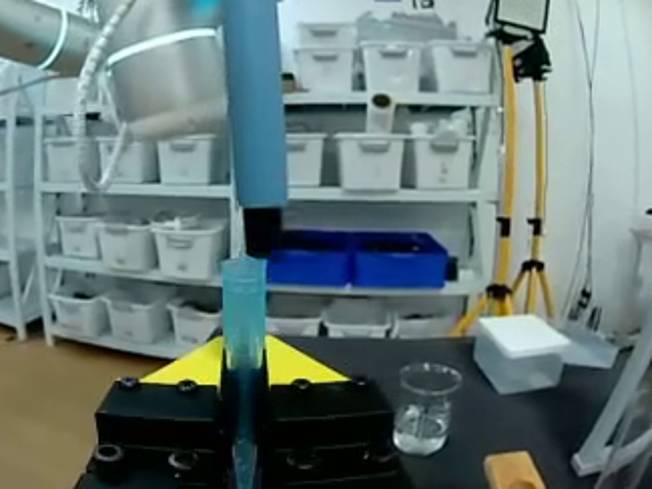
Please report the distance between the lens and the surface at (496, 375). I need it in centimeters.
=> Approx. 53.3 centimeters
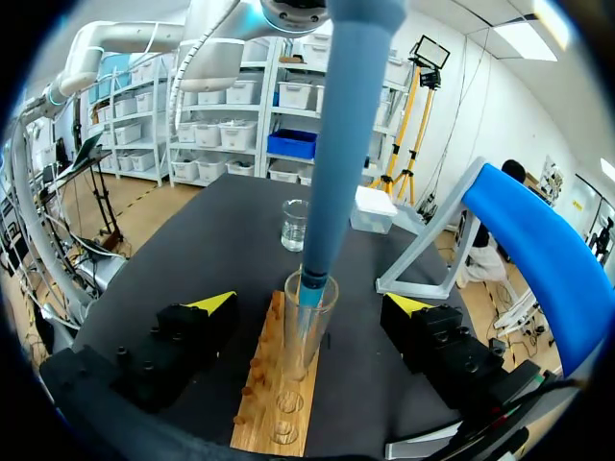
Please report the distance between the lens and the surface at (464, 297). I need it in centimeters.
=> Approx. 130.4 centimeters
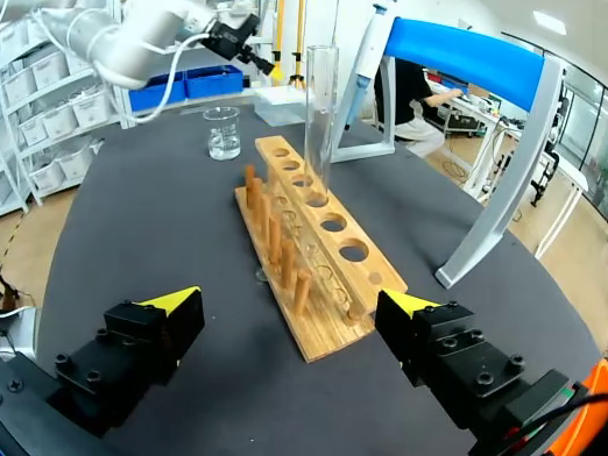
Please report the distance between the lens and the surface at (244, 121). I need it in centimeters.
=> Approx. 55.1 centimeters
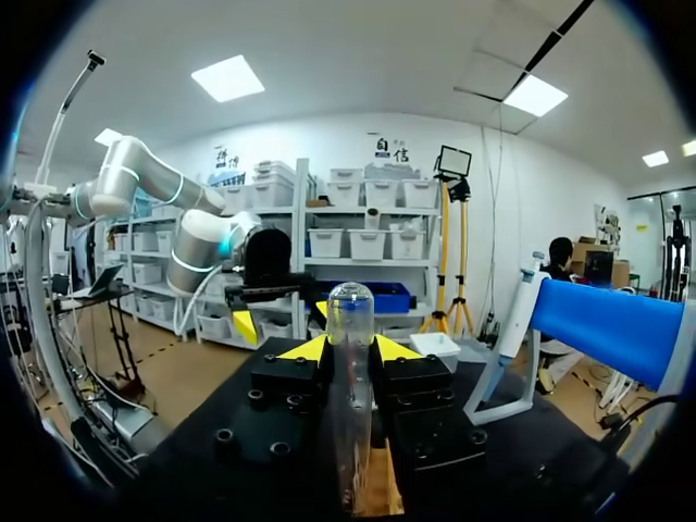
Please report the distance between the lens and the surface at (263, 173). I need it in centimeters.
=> Approx. 186.3 centimeters
